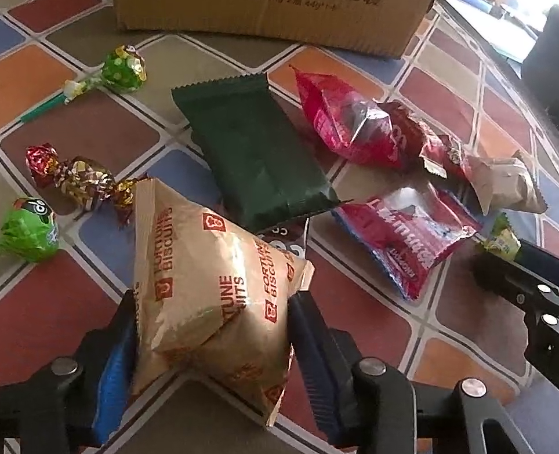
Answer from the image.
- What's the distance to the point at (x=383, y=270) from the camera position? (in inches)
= 6.4
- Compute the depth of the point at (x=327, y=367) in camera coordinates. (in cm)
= 8.0
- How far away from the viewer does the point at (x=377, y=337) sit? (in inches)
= 5.6
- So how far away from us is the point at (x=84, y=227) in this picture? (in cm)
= 13.5
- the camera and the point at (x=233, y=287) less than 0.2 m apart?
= yes
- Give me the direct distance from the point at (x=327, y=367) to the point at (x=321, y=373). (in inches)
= 0.1
